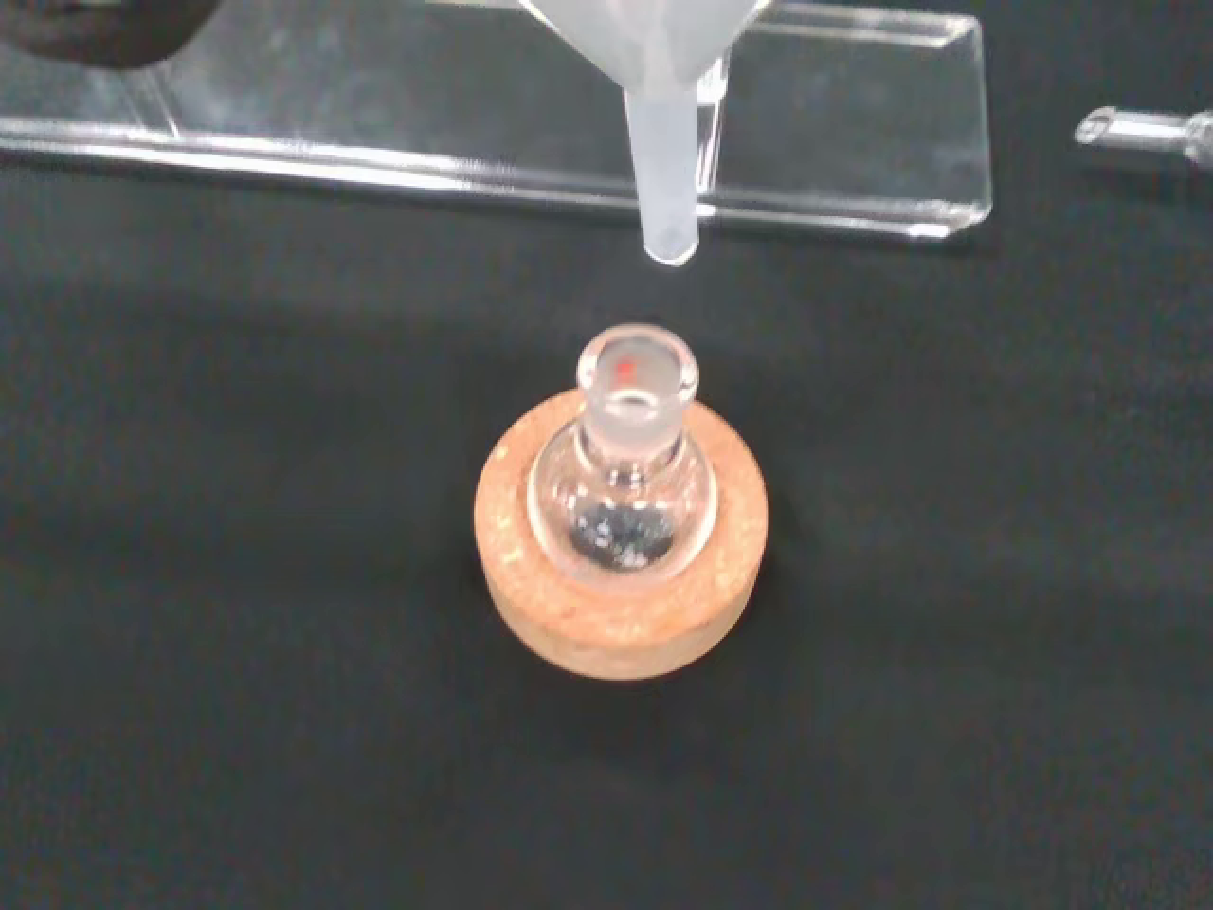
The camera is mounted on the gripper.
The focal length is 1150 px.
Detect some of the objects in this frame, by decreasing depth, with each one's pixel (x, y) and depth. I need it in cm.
1. clear plastic tray: [838, 118]; 40.7 cm
2. clear glass tube: [146, 91]; 40.7 cm
3. clear glass tube: [622, 497]; 28.6 cm

